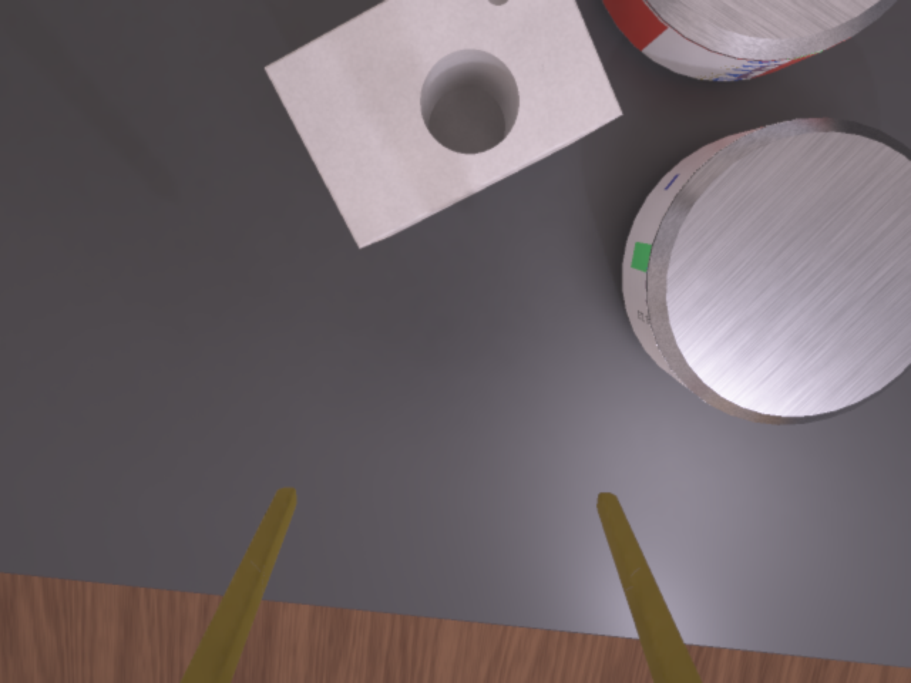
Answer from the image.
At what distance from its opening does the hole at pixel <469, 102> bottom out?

4.0 centimeters.

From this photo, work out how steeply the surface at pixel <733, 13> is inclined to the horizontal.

0°.

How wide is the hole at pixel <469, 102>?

2.1 centimeters.

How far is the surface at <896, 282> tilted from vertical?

90°.

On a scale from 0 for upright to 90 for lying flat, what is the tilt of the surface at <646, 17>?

0°.

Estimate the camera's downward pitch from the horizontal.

78°.

